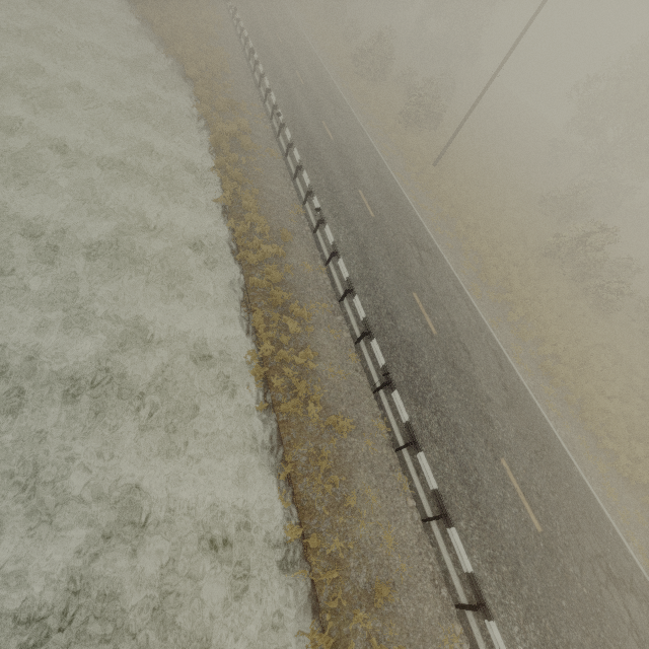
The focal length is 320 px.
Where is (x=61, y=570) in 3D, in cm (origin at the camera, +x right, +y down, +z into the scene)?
(-564, 527, 695)

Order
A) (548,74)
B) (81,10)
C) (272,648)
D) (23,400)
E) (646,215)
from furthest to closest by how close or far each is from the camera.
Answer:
(548,74) → (646,215) → (81,10) → (23,400) → (272,648)

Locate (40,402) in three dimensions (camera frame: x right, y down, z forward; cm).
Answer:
(-744, 203, 849)

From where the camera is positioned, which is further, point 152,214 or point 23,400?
point 152,214

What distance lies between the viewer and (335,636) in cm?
750

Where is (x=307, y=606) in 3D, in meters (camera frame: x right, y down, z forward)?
(-0.40, 6.79, 7.80)

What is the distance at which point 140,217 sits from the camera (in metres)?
13.1

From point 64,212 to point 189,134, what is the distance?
816 centimetres

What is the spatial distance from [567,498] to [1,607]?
51.6 ft

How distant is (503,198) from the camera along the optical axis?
25.1 metres

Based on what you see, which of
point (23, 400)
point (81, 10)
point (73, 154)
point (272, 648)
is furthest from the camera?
point (81, 10)

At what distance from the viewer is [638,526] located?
12.1 meters

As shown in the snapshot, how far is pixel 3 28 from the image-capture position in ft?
55.9

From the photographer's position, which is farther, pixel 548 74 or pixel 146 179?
pixel 548 74

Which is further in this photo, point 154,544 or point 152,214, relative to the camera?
point 152,214

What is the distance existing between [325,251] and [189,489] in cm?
1035

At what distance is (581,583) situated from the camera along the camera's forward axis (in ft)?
32.1

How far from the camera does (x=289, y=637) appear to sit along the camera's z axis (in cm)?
752

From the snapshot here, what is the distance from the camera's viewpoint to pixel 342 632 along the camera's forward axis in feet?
24.8

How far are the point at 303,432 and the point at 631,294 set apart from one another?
846 inches

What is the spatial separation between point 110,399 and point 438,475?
10.0 m

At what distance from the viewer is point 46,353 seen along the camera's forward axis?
30.1ft
